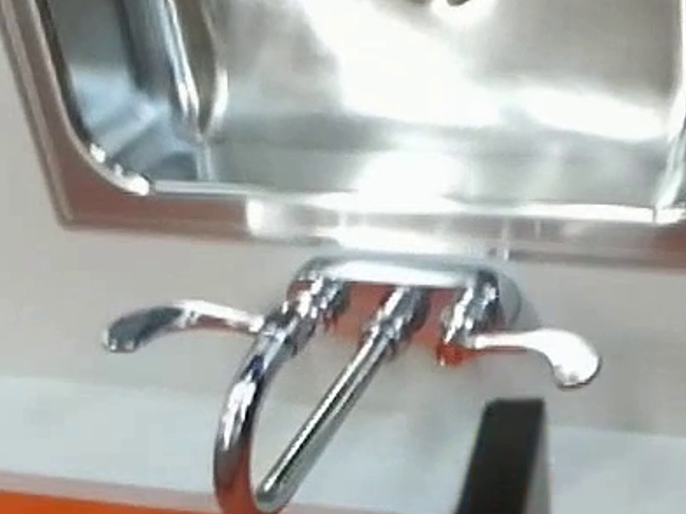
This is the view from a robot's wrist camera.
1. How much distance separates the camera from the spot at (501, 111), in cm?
85.7 cm
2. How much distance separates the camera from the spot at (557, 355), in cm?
72.7 cm
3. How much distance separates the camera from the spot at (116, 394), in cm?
96.6 cm
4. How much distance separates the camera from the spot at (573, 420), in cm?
83.6 cm
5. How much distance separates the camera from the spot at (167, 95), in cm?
92.7 cm
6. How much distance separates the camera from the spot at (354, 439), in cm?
86.8 cm
